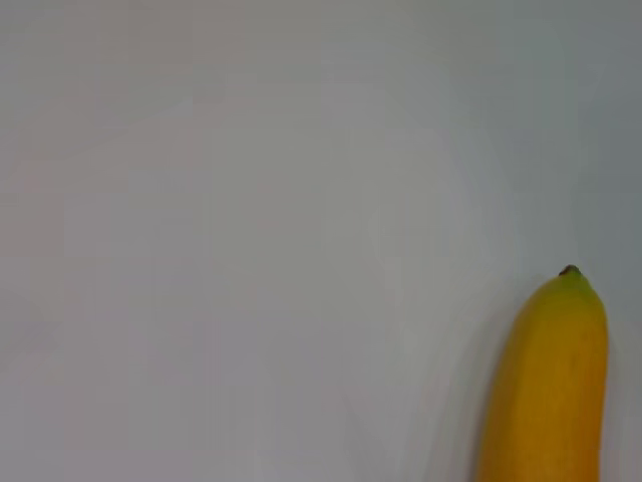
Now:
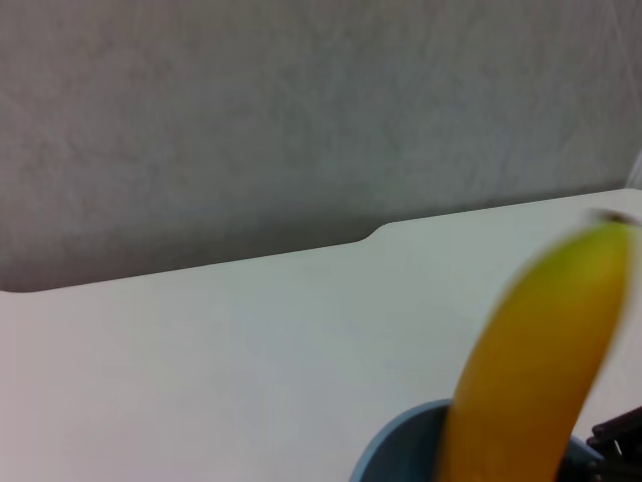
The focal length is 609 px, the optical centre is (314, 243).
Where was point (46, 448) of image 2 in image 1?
[363, 117]
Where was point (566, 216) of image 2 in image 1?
out of view
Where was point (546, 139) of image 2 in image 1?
out of view
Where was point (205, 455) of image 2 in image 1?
[538, 154]
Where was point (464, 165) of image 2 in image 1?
out of view
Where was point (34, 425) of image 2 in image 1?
[347, 94]
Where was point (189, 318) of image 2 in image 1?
[503, 19]
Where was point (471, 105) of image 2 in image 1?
out of view
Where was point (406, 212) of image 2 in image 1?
out of view
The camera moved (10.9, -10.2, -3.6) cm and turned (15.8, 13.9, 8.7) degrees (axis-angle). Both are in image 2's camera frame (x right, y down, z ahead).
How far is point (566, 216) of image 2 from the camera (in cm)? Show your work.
Match in image 1: out of view, so can't triangulate
Estimated depth ~ 72.1 cm
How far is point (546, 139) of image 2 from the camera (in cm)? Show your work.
Match in image 1: out of view, so can't triangulate
Estimated depth ~ 68.7 cm
